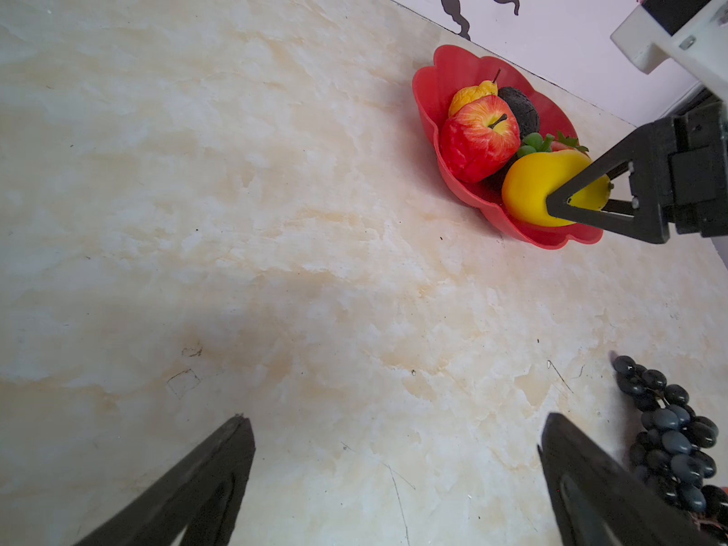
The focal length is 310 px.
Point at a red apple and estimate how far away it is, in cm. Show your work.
Pixel: (481, 133)
Endpoints: (461, 107), (497, 170)
Size in the image = √((497 - 461)² + (170 - 107)²) = 73 px
Physical size ≈ 6.4 cm
Distance = focal length × physical size / size in the image = 310 × 6.4 / 73 = 27.2 cm
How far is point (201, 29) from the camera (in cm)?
26.7
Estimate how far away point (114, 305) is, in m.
0.167
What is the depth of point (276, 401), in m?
0.181
